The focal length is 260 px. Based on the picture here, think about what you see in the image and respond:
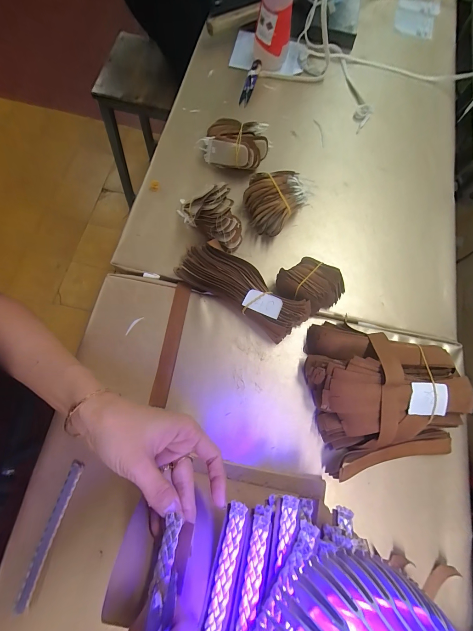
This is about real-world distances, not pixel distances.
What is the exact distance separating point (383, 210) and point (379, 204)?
1.3cm

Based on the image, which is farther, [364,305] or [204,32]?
[204,32]

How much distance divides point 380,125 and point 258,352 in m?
0.470

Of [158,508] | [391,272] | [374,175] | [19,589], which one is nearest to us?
[158,508]

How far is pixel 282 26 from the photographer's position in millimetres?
430

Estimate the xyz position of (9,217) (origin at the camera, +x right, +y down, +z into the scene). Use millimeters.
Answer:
(-1040, -449, 1198)

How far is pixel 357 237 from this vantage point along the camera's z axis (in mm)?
414

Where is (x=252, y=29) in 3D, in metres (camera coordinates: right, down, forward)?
(0.029, -0.518, 0.476)

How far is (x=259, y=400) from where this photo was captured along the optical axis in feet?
1.109

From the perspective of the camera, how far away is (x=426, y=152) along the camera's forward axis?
1.475 ft

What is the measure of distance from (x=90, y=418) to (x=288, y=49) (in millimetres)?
657

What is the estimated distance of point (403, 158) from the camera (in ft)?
1.473

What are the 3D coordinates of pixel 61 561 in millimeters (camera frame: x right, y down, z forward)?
(-195, 275, 285)

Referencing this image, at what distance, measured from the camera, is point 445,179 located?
0.443m

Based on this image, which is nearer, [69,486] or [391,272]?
[69,486]

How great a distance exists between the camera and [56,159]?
1159 mm

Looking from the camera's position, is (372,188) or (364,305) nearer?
(364,305)

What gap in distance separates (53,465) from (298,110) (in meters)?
0.644

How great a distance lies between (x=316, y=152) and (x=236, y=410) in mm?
450

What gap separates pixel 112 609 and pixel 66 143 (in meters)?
1.498

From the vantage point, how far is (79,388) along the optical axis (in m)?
0.230

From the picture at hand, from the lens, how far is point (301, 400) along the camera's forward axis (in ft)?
1.121

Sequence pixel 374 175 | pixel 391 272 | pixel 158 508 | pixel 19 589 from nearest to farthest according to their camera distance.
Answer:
pixel 158 508 < pixel 19 589 < pixel 391 272 < pixel 374 175
